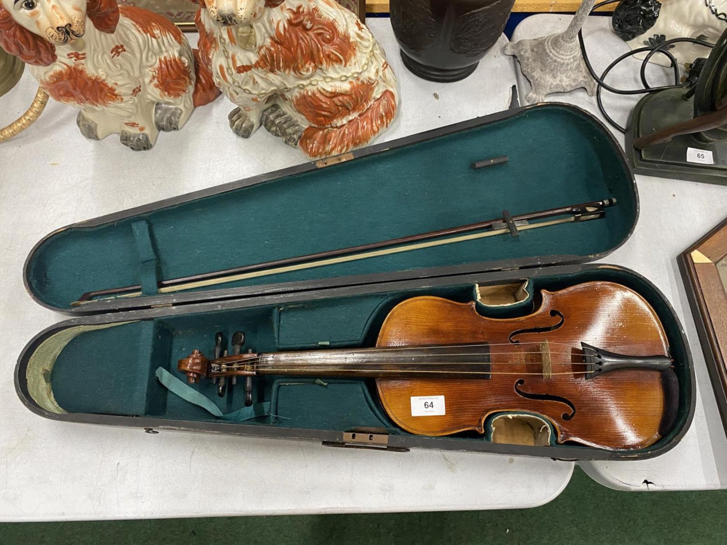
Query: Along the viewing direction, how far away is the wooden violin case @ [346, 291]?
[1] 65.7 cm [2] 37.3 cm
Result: [1]
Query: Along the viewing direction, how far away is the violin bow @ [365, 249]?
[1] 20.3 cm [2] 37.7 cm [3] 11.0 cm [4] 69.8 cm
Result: [4]
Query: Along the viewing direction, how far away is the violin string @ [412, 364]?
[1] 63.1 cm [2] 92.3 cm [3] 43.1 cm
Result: [1]
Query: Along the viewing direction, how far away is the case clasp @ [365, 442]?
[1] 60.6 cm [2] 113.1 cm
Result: [1]
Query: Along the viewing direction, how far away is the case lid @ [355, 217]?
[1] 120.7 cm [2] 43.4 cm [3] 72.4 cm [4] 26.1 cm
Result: [3]
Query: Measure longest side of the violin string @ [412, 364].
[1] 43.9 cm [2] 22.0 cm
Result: [1]
